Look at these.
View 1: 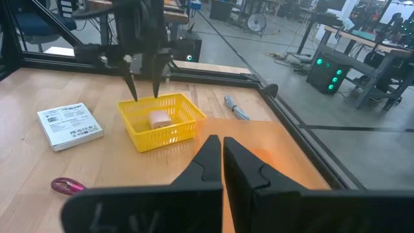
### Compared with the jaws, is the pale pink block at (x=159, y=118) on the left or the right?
Left.

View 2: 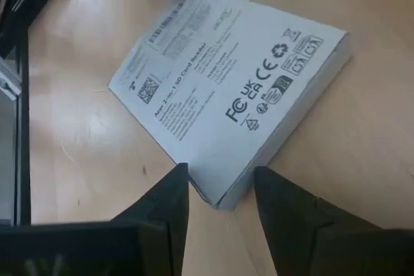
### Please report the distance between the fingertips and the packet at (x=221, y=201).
1.2 centimetres.

